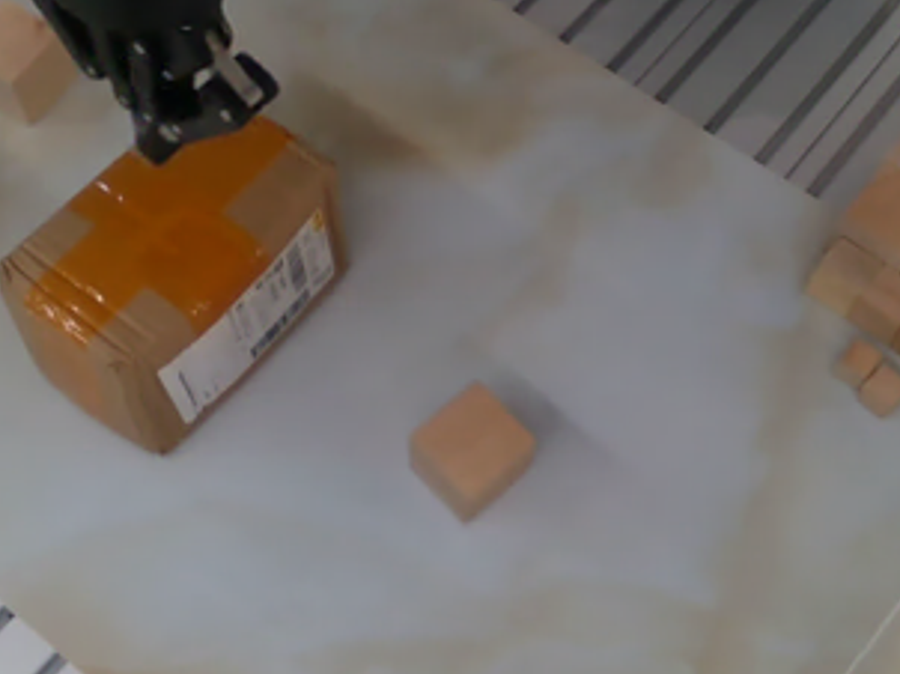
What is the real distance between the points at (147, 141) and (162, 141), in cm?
0.7
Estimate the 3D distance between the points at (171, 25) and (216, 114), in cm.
4.4
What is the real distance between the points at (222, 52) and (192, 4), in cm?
3.3
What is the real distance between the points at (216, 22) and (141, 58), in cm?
3.5
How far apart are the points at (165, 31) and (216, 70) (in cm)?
2.6
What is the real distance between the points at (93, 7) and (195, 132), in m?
0.089
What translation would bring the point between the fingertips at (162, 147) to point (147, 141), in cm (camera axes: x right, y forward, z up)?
-0.3, -2.0, 0.2
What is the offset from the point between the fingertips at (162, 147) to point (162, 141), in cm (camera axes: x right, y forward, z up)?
0.4, -2.0, 0.1
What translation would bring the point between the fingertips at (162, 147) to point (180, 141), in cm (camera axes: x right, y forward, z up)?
1.3, -2.1, 0.1
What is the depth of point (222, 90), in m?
0.576
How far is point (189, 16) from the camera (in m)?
0.539
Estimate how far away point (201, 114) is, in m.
0.585
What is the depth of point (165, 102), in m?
0.605
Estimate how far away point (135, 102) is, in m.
0.620
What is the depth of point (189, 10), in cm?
53.6
